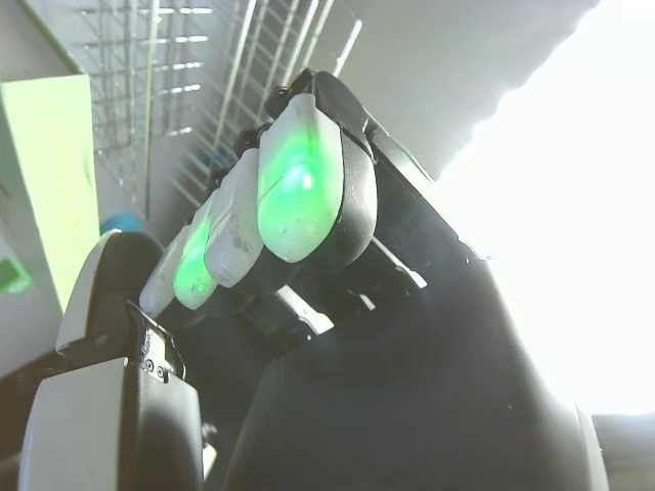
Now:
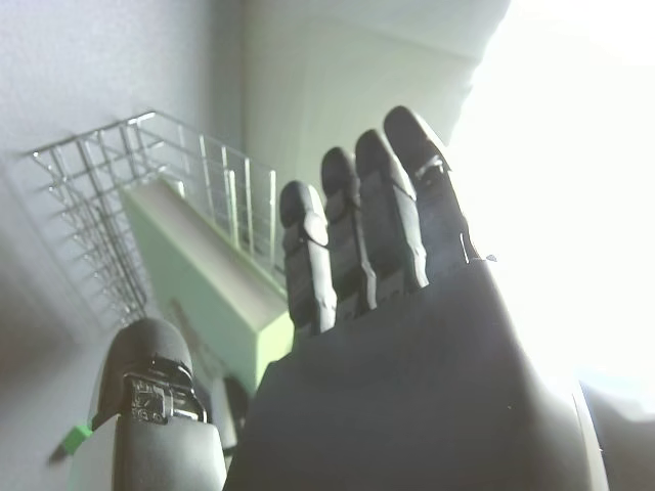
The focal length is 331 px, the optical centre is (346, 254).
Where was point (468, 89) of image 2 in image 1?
[559, 42]
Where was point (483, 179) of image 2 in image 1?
[531, 146]
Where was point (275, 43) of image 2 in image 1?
out of view
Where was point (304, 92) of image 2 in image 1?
out of view
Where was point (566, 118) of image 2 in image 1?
[638, 107]
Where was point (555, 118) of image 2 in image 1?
[628, 103]
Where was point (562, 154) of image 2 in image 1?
[617, 144]
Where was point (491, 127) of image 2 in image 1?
[564, 92]
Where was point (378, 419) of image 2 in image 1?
on the gripper
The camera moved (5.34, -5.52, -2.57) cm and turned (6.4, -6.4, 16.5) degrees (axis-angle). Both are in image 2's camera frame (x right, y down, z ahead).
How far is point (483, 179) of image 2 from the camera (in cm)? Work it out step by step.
Match in image 1: (531, 146)
Lens distortion: small
With the camera's turn undone = (531, 146) rotated by (-6.4, 6.4, -16.5) degrees = (539, 126)
Parallax in x = 539 − 483 = 56 px
Pixels from centre = 539 − 346 = 193 px
Depth = (focal length × move right − pixels from centre × move ahead) ÷ parallax = (331 × 5.34 − 193 × (-2.57)) ÷ 56 = (1767.54 − (-496.01)) ÷ 56 = 2263.55 ÷ 56 = 40.4 cm
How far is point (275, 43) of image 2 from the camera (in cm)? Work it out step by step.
Match in image 1: out of view, so can't triangulate
Estimated depth ≈ 39.5 cm
